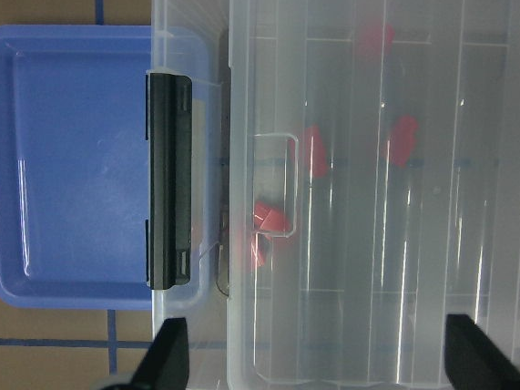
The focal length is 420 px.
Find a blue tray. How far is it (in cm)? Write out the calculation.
Location: (66, 148)
Edge pixels: (69, 25), (69, 307)
Span in pixels = 307 - 25 = 282 px
Actual span ≈ 33.5 cm
Depth = focal length · actual span / span in pixels = 420 · 33.5 / 282 = 49.9 cm
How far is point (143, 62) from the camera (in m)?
0.500
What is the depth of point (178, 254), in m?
0.358
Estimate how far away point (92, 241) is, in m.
0.527
